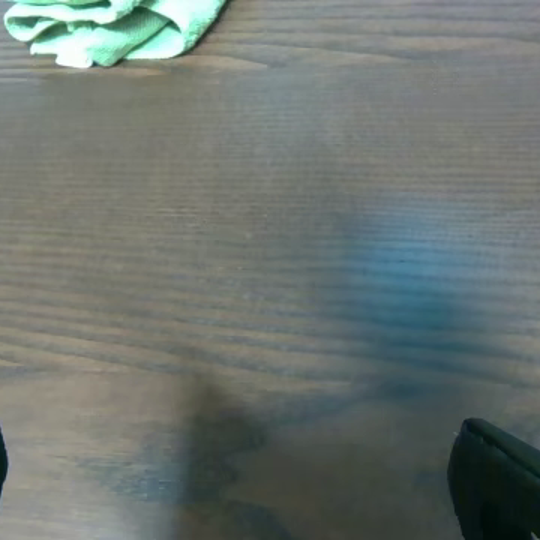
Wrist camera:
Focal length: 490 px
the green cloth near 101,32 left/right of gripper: left
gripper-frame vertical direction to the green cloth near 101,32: up
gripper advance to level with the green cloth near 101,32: 9.6 inches
